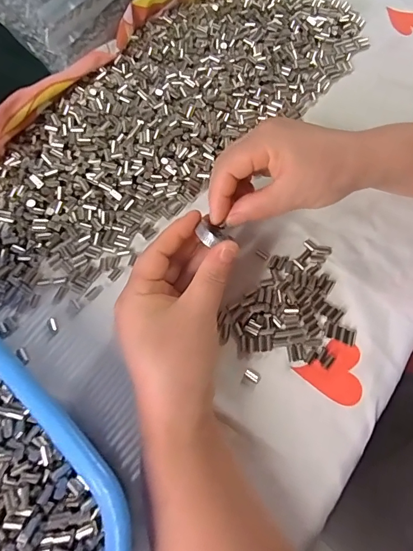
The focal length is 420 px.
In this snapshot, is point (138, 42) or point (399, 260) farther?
point (138, 42)

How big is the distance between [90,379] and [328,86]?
323mm

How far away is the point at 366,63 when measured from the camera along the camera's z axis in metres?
0.365

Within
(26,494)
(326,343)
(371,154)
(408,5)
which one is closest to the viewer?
(371,154)

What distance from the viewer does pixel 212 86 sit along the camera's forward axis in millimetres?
357

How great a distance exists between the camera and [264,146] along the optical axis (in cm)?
25.7

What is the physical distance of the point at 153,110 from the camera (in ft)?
1.169

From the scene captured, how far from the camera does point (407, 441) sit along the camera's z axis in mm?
423

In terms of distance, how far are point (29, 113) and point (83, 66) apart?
0.064 m

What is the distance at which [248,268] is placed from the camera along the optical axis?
335 mm

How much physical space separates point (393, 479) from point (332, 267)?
221 mm

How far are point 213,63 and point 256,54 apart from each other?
1.75 inches

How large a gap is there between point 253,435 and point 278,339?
0.207 feet

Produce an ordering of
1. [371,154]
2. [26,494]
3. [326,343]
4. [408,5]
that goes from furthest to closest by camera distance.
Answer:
1. [408,5]
2. [326,343]
3. [26,494]
4. [371,154]

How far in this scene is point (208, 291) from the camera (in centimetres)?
26.9

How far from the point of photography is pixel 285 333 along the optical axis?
0.317m

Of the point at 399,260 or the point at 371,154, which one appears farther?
the point at 399,260

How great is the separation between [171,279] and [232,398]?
93mm

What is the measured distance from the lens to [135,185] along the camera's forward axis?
357mm

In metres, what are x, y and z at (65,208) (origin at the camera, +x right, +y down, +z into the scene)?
(-0.113, -0.060, 0.358)

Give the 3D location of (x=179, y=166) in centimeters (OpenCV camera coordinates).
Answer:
(-2.2, -9.8, 35.7)

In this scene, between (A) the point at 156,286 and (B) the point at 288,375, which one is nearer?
(A) the point at 156,286

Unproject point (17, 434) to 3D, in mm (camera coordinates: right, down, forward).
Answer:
(-109, 88, 296)
